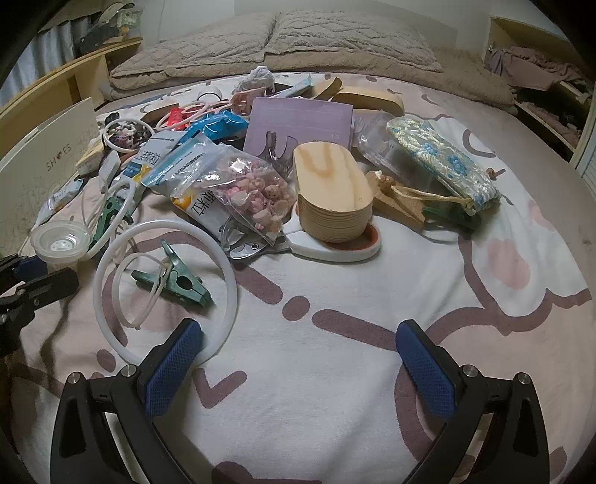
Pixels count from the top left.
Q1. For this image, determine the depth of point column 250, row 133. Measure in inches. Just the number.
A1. 7.2

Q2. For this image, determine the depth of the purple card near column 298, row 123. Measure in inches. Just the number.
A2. 6.9

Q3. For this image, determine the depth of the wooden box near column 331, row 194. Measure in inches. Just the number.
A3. 4.7

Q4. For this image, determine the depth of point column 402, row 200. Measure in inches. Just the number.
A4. 5.7

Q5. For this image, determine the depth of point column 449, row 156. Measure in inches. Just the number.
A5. 5.2

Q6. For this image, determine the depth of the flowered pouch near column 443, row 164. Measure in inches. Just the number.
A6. 5.0

